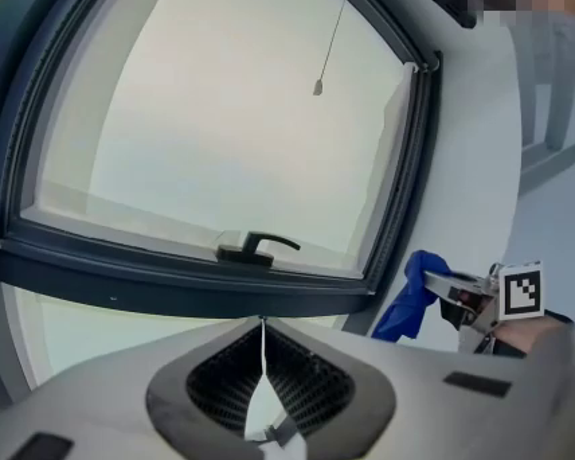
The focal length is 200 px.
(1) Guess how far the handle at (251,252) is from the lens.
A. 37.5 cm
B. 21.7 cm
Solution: A
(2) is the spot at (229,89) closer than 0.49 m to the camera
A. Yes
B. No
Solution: A
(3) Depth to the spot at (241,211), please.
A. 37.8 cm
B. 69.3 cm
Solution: A
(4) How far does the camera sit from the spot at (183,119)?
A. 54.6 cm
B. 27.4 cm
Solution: B
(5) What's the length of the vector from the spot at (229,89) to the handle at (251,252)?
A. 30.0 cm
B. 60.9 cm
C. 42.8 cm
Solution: A
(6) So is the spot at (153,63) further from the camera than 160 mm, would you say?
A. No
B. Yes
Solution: B
